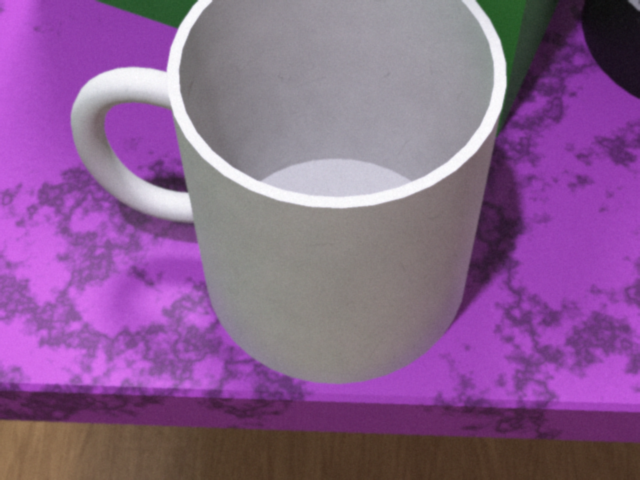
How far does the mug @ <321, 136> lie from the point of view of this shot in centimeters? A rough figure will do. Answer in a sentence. The mug @ <321, 136> is at a depth of 39 cm.
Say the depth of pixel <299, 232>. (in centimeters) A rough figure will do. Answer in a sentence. Along the camera's viewing axis, pixel <299, 232> is 29 cm out.
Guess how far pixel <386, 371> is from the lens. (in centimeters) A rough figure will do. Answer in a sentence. Judging by eye, pixel <386, 371> is 36 cm from the camera.
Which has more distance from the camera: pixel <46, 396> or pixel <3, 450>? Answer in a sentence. For pixel <3, 450> versus pixel <46, 396>, the deeper object is pixel <3, 450>.
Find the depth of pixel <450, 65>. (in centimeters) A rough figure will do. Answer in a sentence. From the viewpoint of this photo, pixel <450, 65> is 33 cm away.
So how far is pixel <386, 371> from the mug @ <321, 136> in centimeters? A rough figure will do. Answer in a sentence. The estimated distance from the mug @ <321, 136> to pixel <386, 371> is 9 cm.
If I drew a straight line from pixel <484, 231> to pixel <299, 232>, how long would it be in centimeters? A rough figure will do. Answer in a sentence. Taking depth into account, pixel <484, 231> and pixel <299, 232> are 12 cm apart.
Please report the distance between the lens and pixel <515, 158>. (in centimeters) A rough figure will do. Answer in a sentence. Seen from the camera, pixel <515, 158> lies at a depth of 41 cm.
